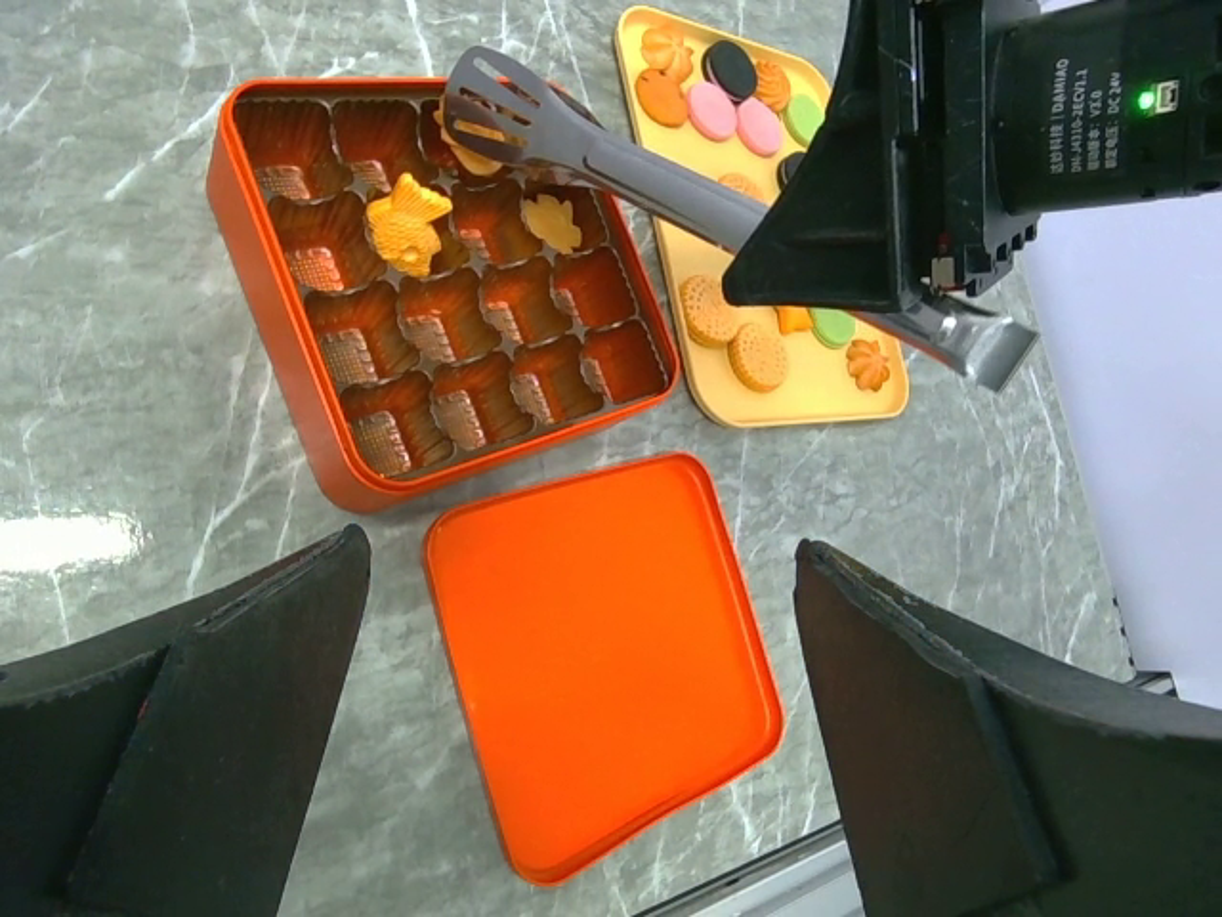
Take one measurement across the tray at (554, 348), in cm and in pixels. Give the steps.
True size ≈ 18.5 cm
Edges: (369, 80), (512, 457)
Size in pixels = √((512 − 369)² + (457 − 80)²) = 403 px
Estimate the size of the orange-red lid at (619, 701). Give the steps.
True size ≈ 18.6 cm
Edges: (555, 483), (655, 820)
Size in pixels = √((655 − 555)² + (820 − 483)²) = 352 px
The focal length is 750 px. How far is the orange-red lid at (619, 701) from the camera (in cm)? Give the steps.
Depth = focal length × true size / size in pixels = 750 × 18.6 / 352 = 39.6 cm
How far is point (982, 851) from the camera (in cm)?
7.5
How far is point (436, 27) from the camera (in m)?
0.437
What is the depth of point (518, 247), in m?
0.396
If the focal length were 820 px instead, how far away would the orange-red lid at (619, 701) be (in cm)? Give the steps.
Depth = focal length × true size / size in pixels = 820 × 18.6 / 352 = 43.3 cm
